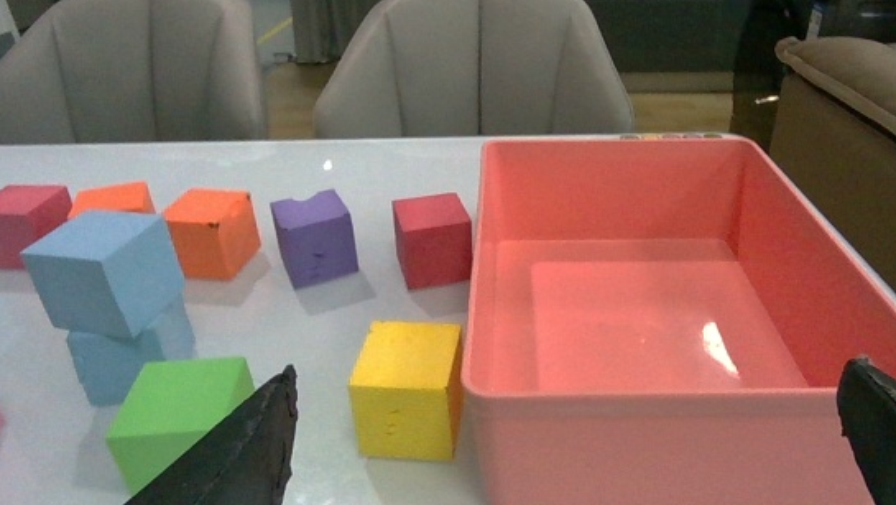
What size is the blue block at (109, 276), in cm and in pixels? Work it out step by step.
Physical size: about 8.8 cm
Edge pixels: (81, 214), (136, 334)
Apparent size = sqrt((136 - 81)^2 + (334 - 214)^2) = 132 px
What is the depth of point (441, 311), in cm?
55.0
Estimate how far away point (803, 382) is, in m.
0.461
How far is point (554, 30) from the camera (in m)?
1.016
